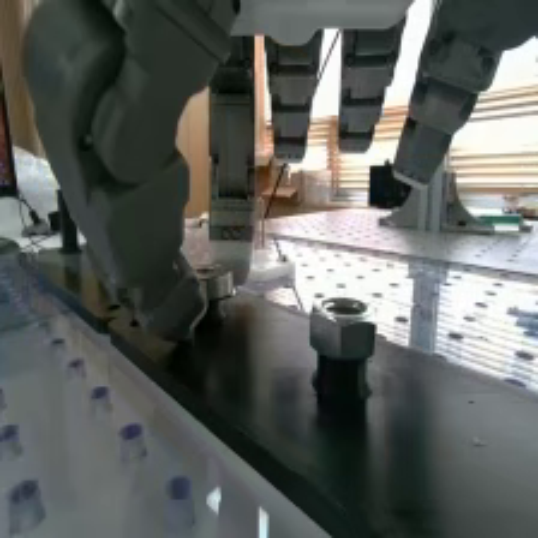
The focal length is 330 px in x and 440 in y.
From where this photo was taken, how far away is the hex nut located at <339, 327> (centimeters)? Estimated at 8.9 centimeters.
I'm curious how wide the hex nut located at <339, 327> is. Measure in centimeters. I'd say 1.8 centimeters.
